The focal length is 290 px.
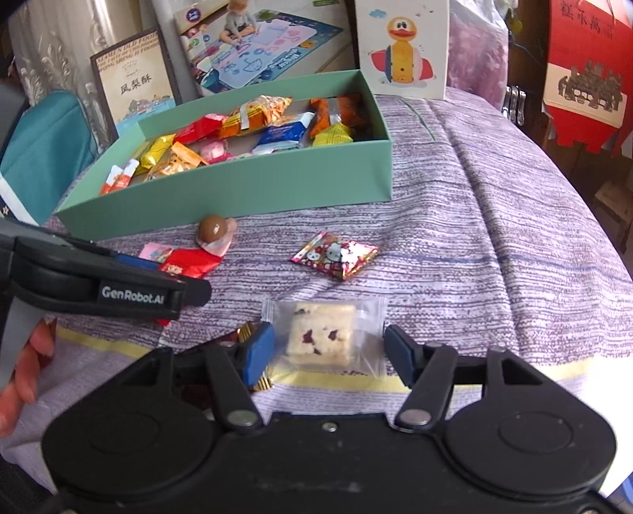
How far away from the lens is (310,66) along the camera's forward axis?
0.441m

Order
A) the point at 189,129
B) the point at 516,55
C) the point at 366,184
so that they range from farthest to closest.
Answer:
the point at 516,55, the point at 189,129, the point at 366,184

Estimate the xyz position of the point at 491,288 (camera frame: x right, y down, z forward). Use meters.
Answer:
(0.109, 0.018, 0.174)

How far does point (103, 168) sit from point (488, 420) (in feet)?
1.568

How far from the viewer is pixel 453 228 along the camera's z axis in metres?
0.214

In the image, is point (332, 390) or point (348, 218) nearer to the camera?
point (332, 390)

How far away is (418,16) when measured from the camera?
298mm

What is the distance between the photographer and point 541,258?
7.33 inches

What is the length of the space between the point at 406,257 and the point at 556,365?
5.03 inches

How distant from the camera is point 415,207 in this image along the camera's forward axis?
0.226 m

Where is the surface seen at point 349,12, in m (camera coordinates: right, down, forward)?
(0.036, -0.412, 0.356)

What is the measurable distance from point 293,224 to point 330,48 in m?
0.380

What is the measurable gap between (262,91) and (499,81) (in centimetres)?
47.5

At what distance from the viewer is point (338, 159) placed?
0.211 metres

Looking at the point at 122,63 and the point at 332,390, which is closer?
the point at 332,390

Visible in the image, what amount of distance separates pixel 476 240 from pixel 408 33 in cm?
34.1

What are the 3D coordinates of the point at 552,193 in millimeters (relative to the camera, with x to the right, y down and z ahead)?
(251, -76, 252)

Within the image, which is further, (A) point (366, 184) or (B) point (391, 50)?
(B) point (391, 50)

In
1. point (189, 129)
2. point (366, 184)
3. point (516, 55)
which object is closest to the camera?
point (366, 184)

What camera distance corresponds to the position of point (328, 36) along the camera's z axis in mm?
394

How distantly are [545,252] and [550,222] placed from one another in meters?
0.054

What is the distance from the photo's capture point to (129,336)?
18.2 cm

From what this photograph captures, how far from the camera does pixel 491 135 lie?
31.7 cm
